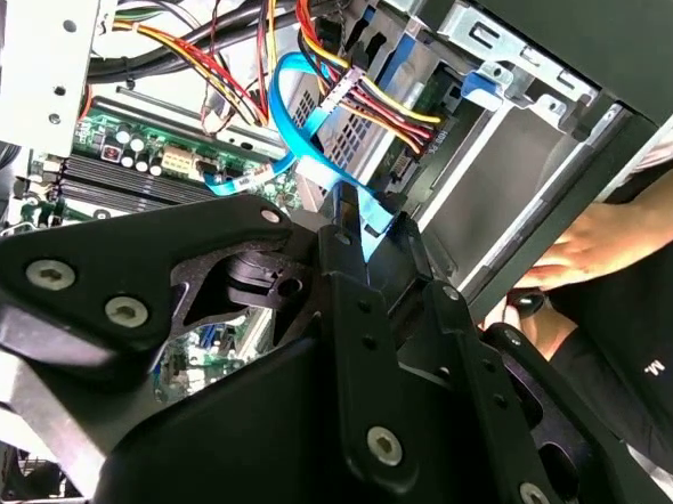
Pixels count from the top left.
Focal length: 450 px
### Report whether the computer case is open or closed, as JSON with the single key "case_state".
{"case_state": "open"}

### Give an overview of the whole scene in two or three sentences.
A black mechanical gripper fills the foreground, reaching over the inside of a computer. Behind it are circuit boards, metal framing and bundles of coloured wires. At the right edge, part of a person in dark clothing is visible, with their hands near the case.

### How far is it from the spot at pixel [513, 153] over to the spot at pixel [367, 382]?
226 mm

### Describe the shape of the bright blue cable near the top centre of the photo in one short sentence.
It is a flat strip that bends round in a curved loop.

